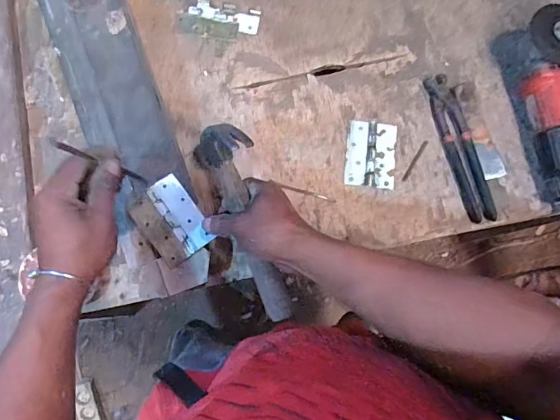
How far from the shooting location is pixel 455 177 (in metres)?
0.645

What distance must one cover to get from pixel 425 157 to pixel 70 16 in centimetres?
52.0

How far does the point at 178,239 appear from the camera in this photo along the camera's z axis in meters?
0.526

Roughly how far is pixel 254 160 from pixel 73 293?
328mm

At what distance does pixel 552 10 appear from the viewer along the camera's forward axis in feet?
2.000

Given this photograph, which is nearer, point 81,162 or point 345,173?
point 81,162

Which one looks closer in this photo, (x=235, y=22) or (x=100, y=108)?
(x=100, y=108)

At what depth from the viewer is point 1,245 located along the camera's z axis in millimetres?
535

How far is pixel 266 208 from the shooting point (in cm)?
48.4

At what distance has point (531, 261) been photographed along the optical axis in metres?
1.139

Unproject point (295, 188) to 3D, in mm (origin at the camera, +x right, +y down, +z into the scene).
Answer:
(20, -31, 625)

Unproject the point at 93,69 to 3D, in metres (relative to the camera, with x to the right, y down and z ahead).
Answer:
(-0.240, -0.180, 0.544)

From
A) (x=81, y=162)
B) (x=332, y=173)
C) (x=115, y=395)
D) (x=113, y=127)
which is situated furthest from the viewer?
(x=115, y=395)

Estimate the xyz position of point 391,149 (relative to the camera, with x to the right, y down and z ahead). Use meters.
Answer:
(0.159, -0.087, 0.644)

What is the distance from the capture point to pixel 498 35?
68.8cm

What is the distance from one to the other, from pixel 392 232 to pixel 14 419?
489 millimetres

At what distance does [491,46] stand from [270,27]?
1.100 feet

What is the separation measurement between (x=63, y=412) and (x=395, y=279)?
290mm

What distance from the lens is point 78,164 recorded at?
1.291 ft

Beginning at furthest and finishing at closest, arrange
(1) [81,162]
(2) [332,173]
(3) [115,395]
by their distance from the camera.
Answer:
1. (3) [115,395]
2. (2) [332,173]
3. (1) [81,162]

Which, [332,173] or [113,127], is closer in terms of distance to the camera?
[113,127]

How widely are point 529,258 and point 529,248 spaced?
0.089 feet

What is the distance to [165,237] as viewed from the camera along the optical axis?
530mm
